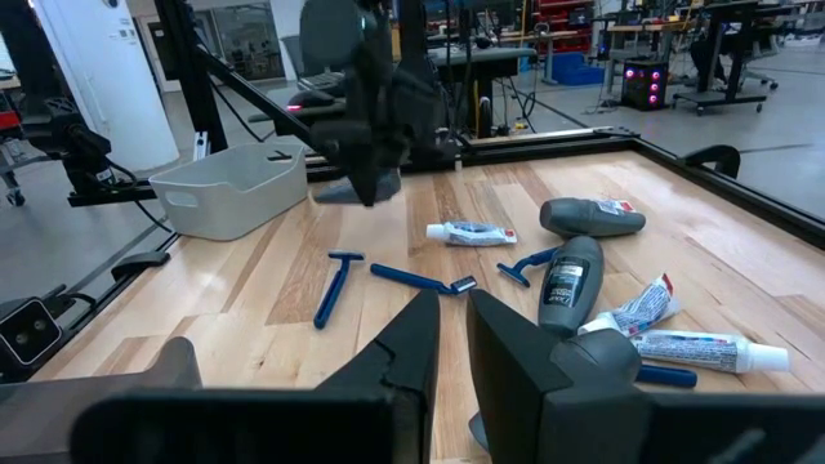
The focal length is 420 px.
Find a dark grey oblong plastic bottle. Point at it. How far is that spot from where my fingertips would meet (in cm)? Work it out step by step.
Where the fingertips would meet: at (454, 305), depth ≈ 10.9 cm
Dark grey oblong plastic bottle: at (574, 217), depth ≈ 45.0 cm
Ahead = object depth - fingertip depth = 45.0 - 10.9 = 34.1 cm
Right of the fingertips ≈ 16.3 cm
Down from the fingertips ≈ -3.7 cm
Straight-line distance = √(ahead² + right² + down²) = √(34.1² + 16.3² + (-3.7)²) = 38.0 cm
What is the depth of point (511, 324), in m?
0.08
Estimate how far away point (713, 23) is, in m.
3.83
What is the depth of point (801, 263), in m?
0.39
